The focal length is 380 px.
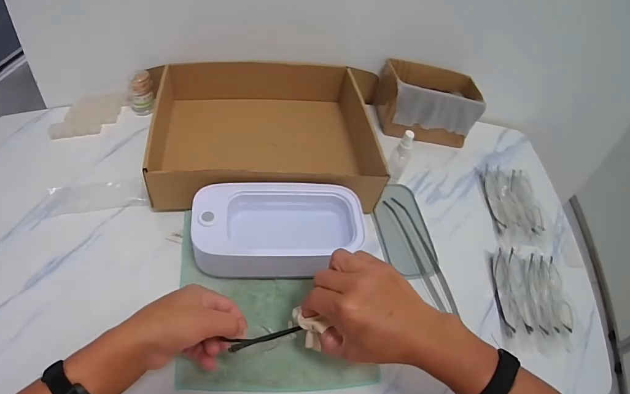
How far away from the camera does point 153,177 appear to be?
44.3 centimetres

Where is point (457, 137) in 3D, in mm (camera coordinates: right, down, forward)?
(276, -118, 684)

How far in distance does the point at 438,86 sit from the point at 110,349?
673mm

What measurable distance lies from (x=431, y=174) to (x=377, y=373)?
1.180ft

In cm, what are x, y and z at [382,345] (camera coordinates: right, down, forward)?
(6.4, 12.6, 31.4)

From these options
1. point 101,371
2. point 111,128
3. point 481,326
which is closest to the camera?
point 101,371

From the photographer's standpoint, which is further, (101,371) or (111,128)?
(111,128)

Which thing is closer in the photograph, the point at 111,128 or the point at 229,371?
the point at 229,371

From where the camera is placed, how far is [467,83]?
2.206ft

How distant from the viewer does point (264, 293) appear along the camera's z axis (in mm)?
456

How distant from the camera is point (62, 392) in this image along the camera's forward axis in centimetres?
23.0

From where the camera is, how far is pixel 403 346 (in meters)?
0.31

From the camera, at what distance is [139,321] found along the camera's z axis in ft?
0.96

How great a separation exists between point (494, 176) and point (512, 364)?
1.409ft

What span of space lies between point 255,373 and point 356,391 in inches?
4.86

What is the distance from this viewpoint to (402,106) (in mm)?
619

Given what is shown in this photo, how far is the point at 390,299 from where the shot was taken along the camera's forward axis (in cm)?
33.0

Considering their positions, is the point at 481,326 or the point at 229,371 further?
the point at 481,326

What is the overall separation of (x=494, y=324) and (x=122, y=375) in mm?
500

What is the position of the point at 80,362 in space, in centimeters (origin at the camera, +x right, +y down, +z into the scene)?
(-19.4, 13.8, 25.1)

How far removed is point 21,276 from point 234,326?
33.0 centimetres

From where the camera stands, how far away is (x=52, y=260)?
16.63 inches

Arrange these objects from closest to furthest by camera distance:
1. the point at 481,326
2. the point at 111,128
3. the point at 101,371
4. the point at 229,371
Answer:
1. the point at 101,371
2. the point at 229,371
3. the point at 481,326
4. the point at 111,128
